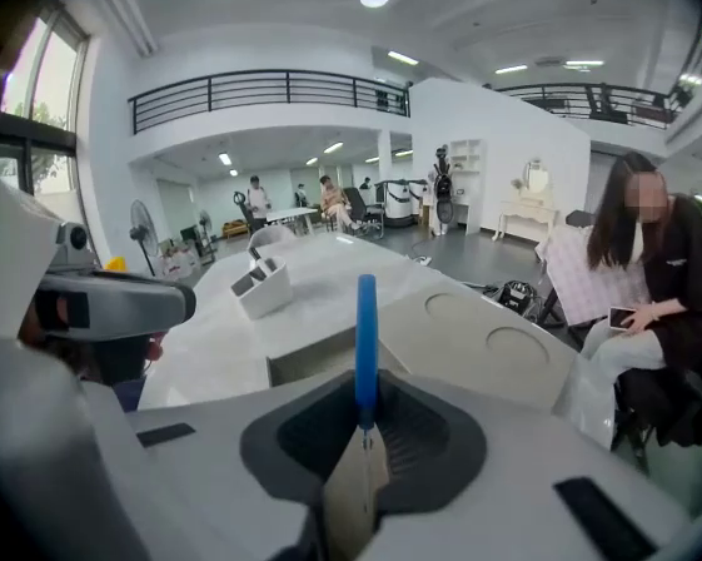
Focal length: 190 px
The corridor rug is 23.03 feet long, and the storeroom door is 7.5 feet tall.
How far back from the lens is the container at (260, 289)? -> 0.35 meters
How far into the scene is the surface at (391, 331), counting from the camera? -> 0.23 meters
Of the surface at (315, 149) and the surface at (476, 159), which is a longer way from the camera? -> The surface at (315, 149)
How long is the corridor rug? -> The corridor rug is 23.03 feet long.
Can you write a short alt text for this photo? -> A robot gripper's view of a table in a bright, white-walled room with a balcony and several people sitting or standing around.
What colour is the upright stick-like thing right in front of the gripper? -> The upper part of it is blue.
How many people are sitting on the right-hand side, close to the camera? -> Just one
